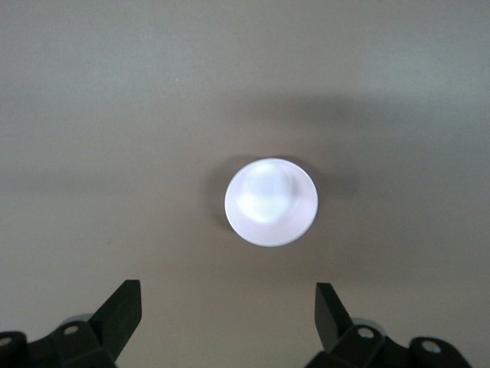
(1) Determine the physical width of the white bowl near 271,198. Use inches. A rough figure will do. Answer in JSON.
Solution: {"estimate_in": 5}
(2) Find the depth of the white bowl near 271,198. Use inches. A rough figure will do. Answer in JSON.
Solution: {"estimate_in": 16}
